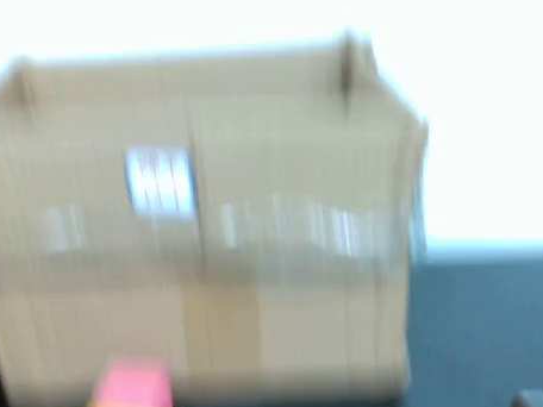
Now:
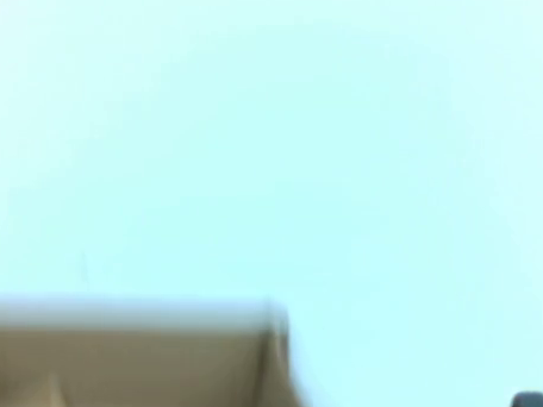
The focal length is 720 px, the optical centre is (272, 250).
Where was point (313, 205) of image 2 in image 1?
out of view
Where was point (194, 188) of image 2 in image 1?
out of view
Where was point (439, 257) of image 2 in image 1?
out of view
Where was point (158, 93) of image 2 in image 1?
out of view
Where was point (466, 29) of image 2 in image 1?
out of view
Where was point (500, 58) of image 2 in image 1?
out of view
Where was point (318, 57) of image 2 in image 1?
out of view
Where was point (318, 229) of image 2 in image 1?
out of view
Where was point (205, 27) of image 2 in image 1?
out of view
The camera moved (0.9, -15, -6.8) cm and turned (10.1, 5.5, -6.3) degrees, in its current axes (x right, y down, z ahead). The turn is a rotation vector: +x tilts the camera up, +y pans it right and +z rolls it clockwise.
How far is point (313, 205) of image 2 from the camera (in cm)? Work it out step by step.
Match in image 1: out of view, so can't triangulate
Depth ~ 63.8 cm
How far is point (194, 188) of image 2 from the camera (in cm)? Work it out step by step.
Match in image 1: out of view, so can't triangulate
Depth ~ 63.4 cm
